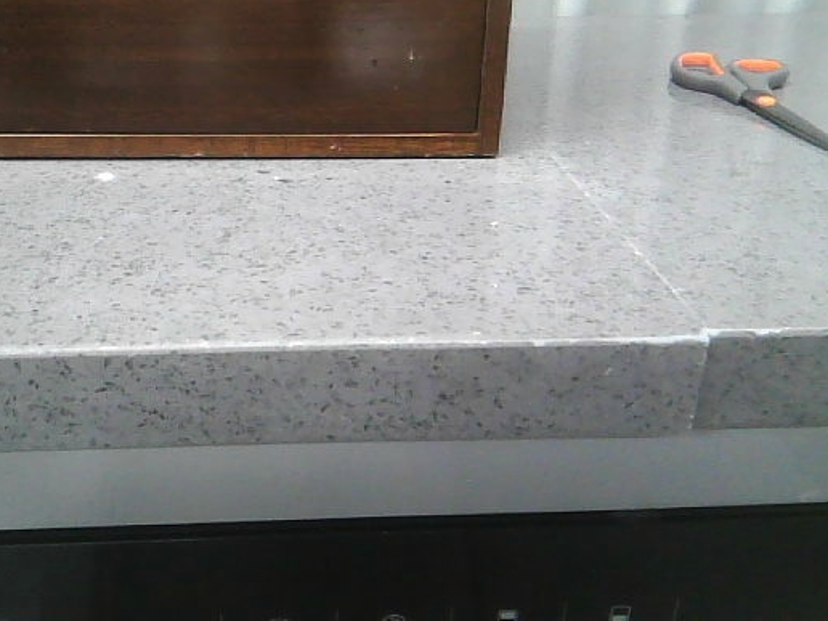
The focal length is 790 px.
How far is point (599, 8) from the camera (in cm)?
95.3
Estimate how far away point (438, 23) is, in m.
0.39
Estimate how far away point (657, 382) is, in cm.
26.5
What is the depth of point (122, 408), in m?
0.26
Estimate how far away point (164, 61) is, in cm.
40.1
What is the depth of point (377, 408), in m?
0.27
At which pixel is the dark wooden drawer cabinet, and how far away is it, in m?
(24, 5), 0.392 m
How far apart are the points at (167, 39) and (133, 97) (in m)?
0.04
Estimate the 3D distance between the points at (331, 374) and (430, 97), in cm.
19.4
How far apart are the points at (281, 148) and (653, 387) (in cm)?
22.6
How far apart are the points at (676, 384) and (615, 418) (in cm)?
2.3
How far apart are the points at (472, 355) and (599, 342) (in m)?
0.04
